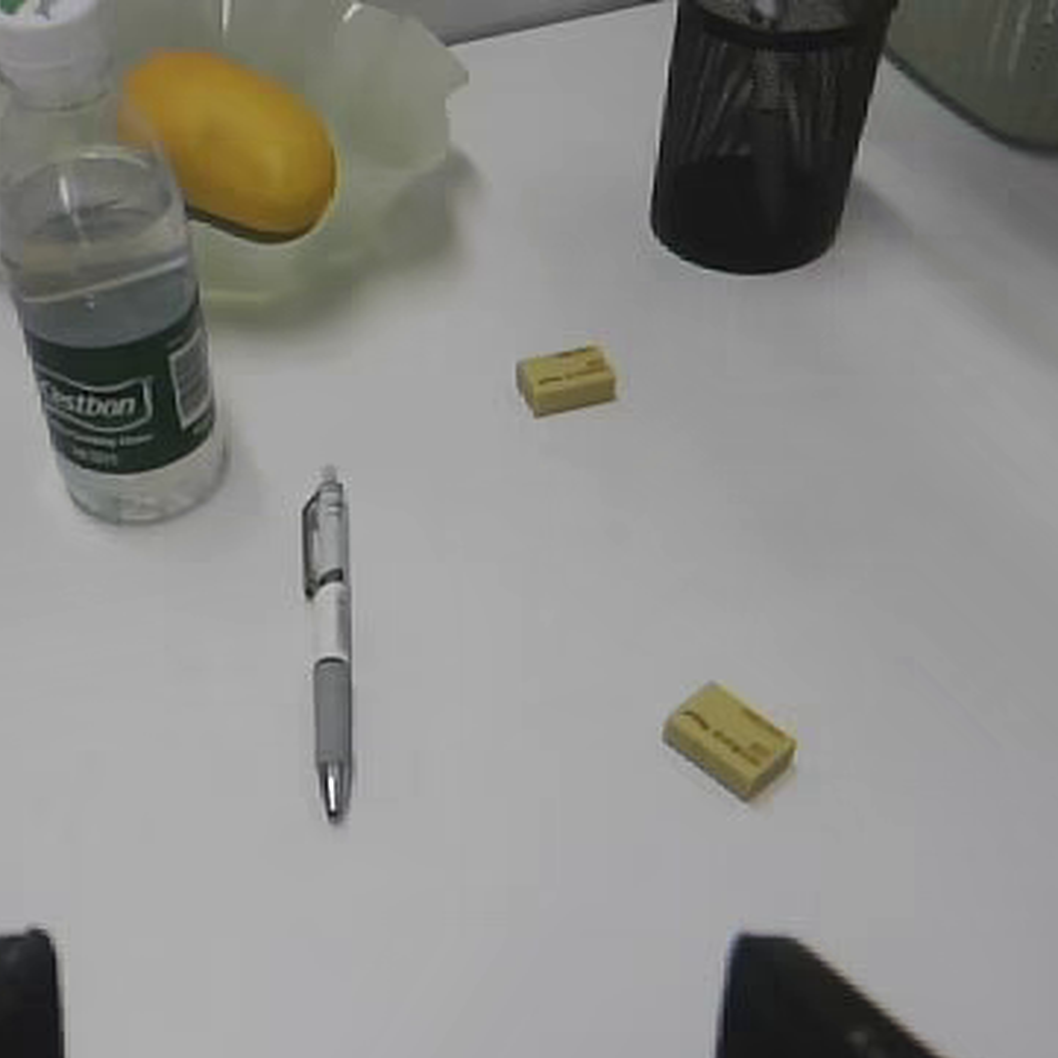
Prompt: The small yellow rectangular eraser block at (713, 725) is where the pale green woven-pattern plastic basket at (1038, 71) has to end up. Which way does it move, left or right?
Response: left

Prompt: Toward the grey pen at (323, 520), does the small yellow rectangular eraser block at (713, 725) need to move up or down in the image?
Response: up

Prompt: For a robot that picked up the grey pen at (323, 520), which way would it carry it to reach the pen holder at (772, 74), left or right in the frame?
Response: right

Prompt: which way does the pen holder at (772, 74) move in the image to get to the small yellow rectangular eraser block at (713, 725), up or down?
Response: down

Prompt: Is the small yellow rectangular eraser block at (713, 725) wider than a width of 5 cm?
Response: no

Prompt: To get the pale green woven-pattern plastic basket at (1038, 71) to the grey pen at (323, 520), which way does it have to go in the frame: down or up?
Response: down

